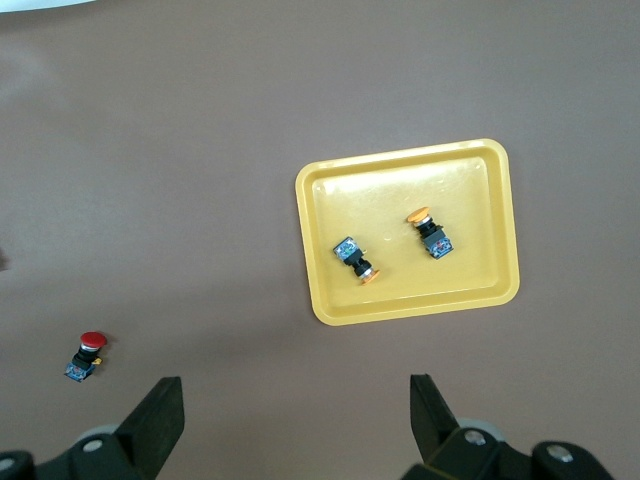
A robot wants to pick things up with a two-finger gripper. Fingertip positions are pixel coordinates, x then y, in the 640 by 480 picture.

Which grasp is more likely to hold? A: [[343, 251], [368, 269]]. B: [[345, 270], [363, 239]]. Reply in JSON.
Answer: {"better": "B", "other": "too_narrow"}

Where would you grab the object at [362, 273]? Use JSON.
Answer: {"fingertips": [[343, 270], [368, 250]]}

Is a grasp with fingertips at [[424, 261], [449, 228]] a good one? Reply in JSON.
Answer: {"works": true}

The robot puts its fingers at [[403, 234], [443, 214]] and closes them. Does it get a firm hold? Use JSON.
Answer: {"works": true}

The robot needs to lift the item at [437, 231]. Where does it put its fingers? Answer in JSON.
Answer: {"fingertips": [[414, 242], [445, 222]]}

